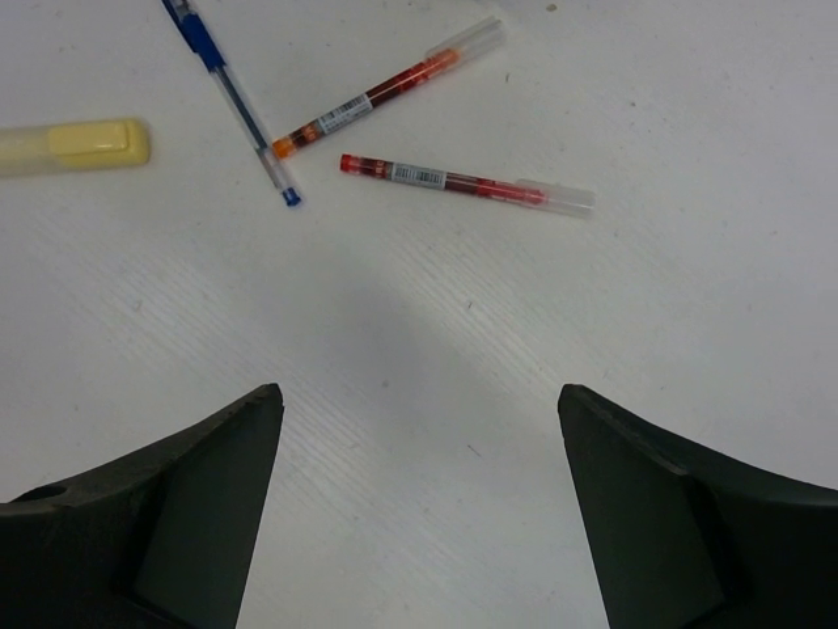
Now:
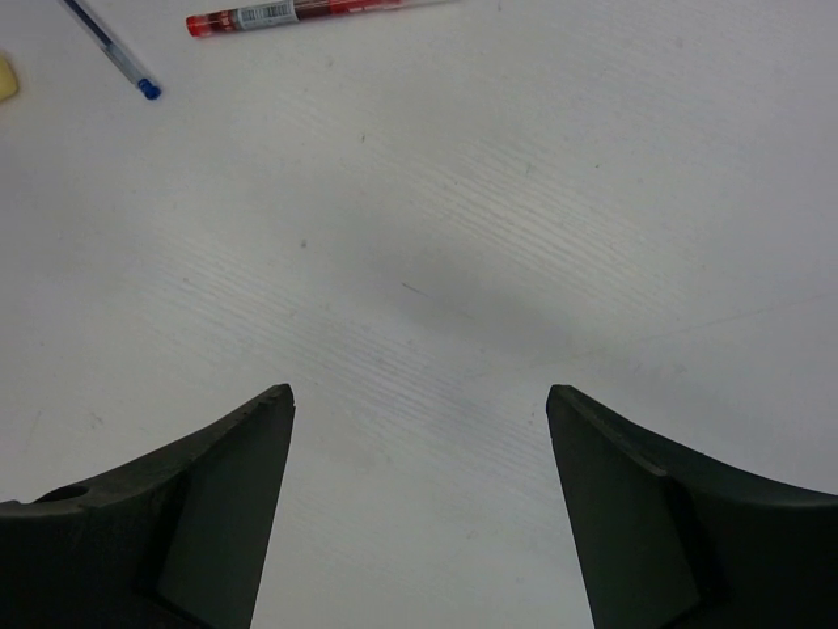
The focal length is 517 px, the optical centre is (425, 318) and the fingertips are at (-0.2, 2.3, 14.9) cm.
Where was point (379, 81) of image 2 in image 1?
[499, 262]
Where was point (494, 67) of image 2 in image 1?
[599, 282]
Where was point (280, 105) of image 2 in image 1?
[403, 254]
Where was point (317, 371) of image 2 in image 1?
[361, 506]
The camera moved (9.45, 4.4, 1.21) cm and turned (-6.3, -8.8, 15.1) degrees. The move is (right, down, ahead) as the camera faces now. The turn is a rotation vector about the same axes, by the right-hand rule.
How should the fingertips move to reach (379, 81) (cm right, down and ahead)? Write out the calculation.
Same point in image 1: (499, 262)
Lens distortion: small
With the camera's turn undone = (499, 262) rotated by (6.3, 8.8, -15.1) degrees = (558, 172)
Parallax in x = 558 - 379 = 179 px
Pixels from centre = 558 - 425 = 133 px
Depth = (focal length * move right - pixels from centre * move ahead) / parallax = (517 * 9.45 - 133 * 1.21) / 179 = (4885.65 - 160.93) / 179 = 4724.72 / 179 = 26.4 cm
Right of the camera = (x - centre x) * depth / focal length = (379 - 425) * 26.4 / 517 = -2.3 cm
Down from the camera = (y - centre y) * depth / focal length = (81 - 318) * 26.4 / 517 = -12.1 cm
Offset = (right, down, depth) - fingertips = (-2.3, -12.1, 26.4) - (-0.2, 2.3, 14.9) = (-2.1, -14.4, 11.5) cm
Between the fingers? no
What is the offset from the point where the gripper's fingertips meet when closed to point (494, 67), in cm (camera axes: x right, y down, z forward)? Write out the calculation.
Same point in image 1: (599, 282)
Lens distortion: small
With the camera's turn undone = (599, 282) rotated by (6.3, 8.8, -15.1) degrees = (672, 161)
Parallax in x = 672 - 494 = 178 px
Pixels from centre = 672 - 425 = 247 px
Depth = (focal length * move right - pixels from centre * move ahead) / parallax = (517 * 9.45 - 247 * 1.21) / 178 = (4885.65 - 298.87) / 178 = 4586.78 / 178 = 25.8 cm
Right of the camera = (x - centre x) * depth / focal length = (494 - 425) * 25.8 / 517 = 3.4 cm
Down from the camera = (y - centre y) * depth / focal length = (67 - 318) * 25.8 / 517 = -12.5 cm
Offset = (right, down, depth) - fingertips = (3.4, -12.5, 25.8) - (-0.2, 2.3, 14.9) = (3.6, -14.8, 10.9) cm
Between the fingers? no
